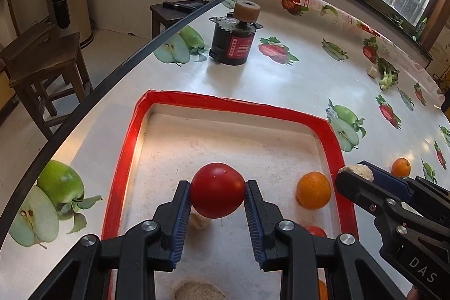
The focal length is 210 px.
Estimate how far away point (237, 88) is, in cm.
26.0
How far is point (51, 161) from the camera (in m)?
0.136
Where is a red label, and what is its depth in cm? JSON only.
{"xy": [239, 45], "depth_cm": 26.0}
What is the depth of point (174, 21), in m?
0.893
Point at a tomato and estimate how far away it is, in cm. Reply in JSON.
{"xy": [216, 188], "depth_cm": 10.8}
